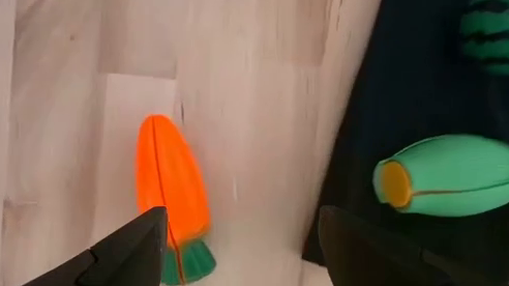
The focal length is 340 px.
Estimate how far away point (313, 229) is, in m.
0.218
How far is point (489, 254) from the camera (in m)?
0.232
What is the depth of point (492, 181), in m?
0.197
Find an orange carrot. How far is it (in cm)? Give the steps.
Position in the image: (170, 193)
Opposite edges: (152, 115), (191, 282)
Size in the image = sqrt((191 - 152)^2 + (282 - 115)^2) = 171 px
Actual size: about 9.2 cm
Depth = focal length * actual size / size in the image = 340 * 9.2 / 171 = 18.3 cm
